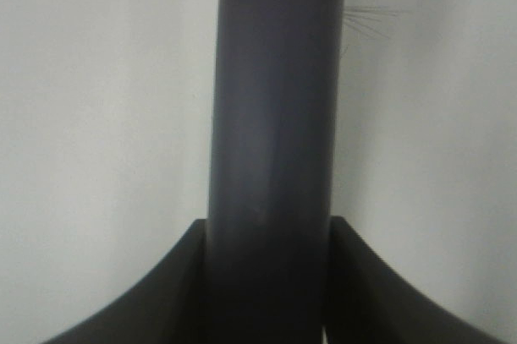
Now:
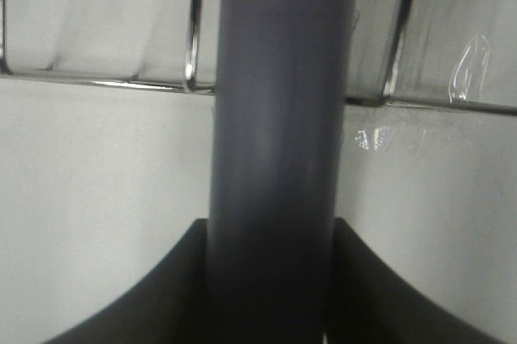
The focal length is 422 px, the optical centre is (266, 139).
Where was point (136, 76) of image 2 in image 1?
out of view
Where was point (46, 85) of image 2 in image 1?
out of view
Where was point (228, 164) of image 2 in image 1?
moved
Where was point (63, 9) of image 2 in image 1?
out of view
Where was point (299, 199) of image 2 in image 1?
moved
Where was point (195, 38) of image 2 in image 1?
out of view
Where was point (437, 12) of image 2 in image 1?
out of view
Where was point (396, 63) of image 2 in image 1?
out of view
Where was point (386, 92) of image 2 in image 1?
out of view
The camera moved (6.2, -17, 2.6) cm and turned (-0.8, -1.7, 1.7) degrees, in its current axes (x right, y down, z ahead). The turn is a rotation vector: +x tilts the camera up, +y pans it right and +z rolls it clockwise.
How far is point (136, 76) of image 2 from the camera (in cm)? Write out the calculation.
In image 1: out of view, so can't triangulate
Depth ≈ 18.7 cm
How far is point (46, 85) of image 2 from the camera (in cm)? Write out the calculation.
In image 1: out of view, so can't triangulate
Depth ≈ 18.7 cm
